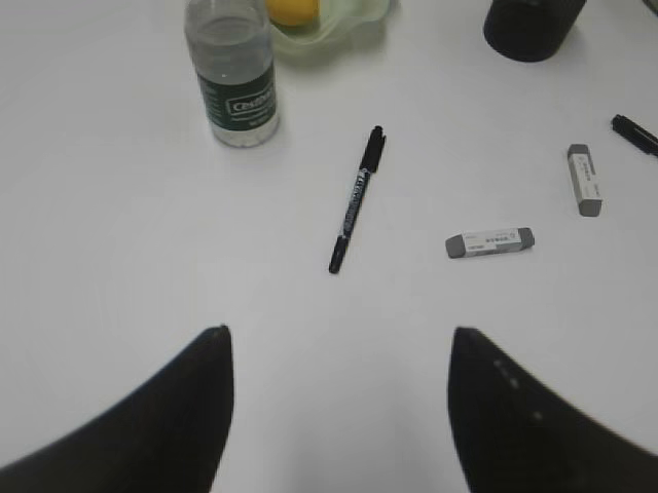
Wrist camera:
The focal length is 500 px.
[request] Tell me how far the end effector's fingertips are from the eraser @ [581, 164].
[reply] roughly 37.6 cm
[request] Closer to the TCP: the pen holder @ [524, 30] or the black pen @ [368, 166]?
[reply] the black pen
